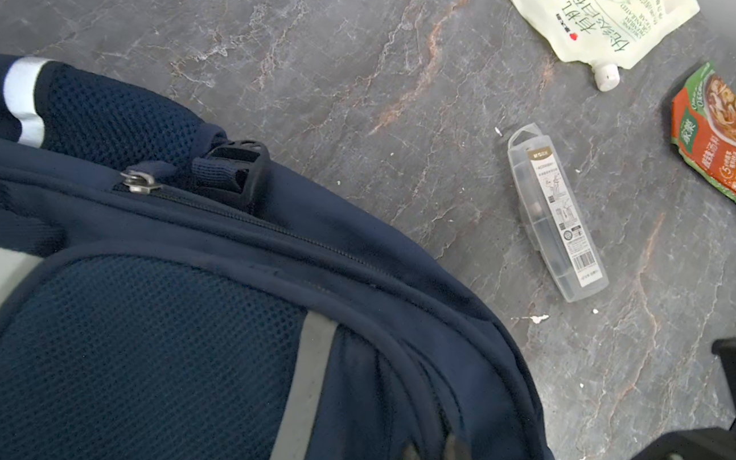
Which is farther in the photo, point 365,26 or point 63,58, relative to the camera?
point 365,26

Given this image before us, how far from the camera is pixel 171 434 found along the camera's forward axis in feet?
0.428

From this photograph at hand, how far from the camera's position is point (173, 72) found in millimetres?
288

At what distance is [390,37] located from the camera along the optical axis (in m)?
0.322

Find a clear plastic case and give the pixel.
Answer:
(553, 217)

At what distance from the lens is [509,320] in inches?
10.98

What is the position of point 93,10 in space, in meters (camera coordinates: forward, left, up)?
(0.291, 0.175, 0.135)

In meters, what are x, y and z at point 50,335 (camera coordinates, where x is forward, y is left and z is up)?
(0.147, 0.103, -0.033)

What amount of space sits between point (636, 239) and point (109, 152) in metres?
0.383

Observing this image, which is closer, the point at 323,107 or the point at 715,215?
the point at 323,107

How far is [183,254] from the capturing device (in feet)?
0.498

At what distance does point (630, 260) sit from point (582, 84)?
164 mm

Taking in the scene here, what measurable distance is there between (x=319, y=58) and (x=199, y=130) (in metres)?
0.130

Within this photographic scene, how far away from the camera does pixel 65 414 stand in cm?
13.8

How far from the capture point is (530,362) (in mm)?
273

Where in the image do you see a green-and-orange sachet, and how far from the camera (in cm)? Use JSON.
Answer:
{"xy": [720, 140], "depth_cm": 34.7}

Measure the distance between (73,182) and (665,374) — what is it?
16.14 inches

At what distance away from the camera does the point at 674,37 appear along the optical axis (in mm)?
378

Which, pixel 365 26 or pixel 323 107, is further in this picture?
pixel 365 26
